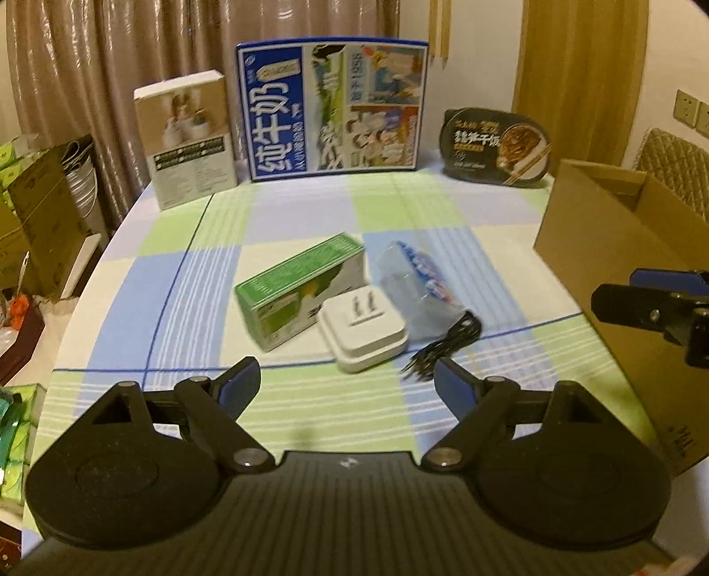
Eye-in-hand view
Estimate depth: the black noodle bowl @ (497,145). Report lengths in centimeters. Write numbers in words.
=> Forty-eight centimetres.
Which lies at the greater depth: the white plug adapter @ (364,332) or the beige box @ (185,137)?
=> The beige box.
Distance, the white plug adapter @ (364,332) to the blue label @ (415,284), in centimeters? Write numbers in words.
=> Six centimetres.
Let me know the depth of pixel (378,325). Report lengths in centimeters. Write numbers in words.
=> Twenty-six centimetres.
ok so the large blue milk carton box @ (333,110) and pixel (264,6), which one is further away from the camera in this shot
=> Pixel (264,6).
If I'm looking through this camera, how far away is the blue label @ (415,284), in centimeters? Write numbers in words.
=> Twenty-six centimetres.
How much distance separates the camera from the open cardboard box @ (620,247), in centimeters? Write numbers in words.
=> Twenty-three centimetres.
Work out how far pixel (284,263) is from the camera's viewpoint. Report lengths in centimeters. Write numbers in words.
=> Twenty-seven centimetres.
